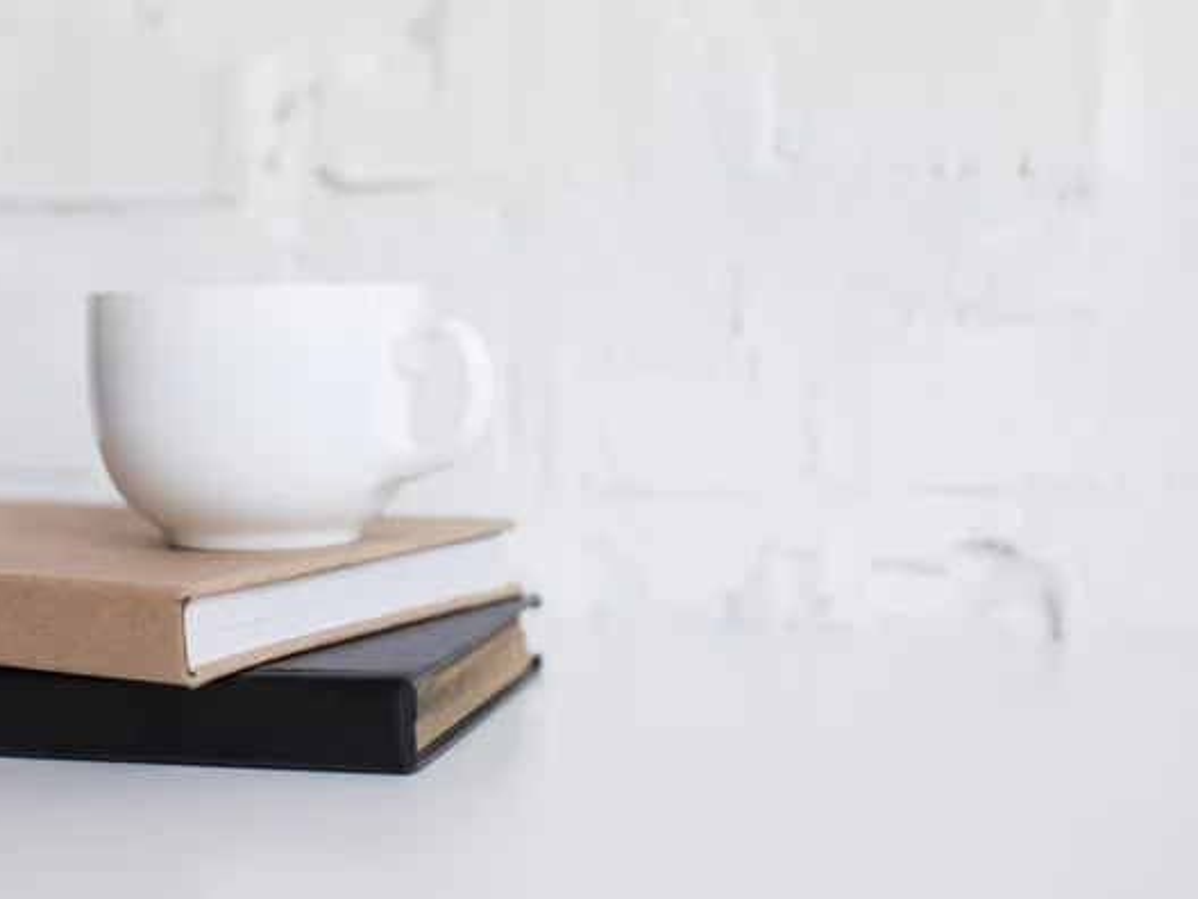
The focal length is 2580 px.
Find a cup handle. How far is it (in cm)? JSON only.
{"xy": [475, 396], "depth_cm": 75.7}
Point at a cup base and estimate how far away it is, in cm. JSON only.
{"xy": [262, 541], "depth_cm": 74.4}
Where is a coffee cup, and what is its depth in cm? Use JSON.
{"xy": [271, 407], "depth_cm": 72.4}
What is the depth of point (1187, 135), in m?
0.861
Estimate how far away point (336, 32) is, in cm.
92.3
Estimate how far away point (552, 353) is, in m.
0.911
